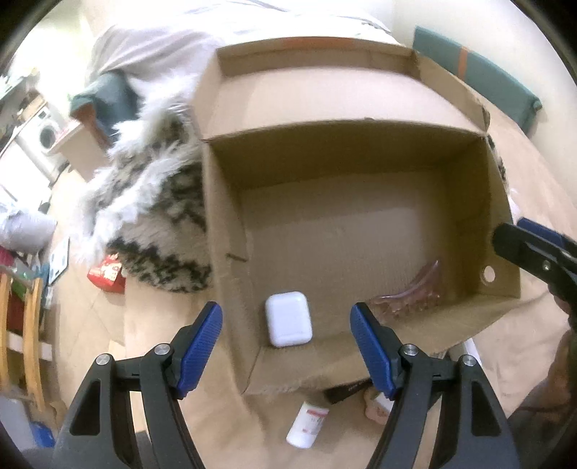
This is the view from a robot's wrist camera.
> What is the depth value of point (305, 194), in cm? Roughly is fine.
24 centimeters
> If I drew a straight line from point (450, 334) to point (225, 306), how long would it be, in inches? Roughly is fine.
7 inches
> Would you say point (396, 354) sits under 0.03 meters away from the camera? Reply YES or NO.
NO
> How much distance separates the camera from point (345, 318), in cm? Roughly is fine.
22 centimeters
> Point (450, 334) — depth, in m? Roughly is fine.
0.14 meters
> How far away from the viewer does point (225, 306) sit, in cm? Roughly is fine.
13 centimeters
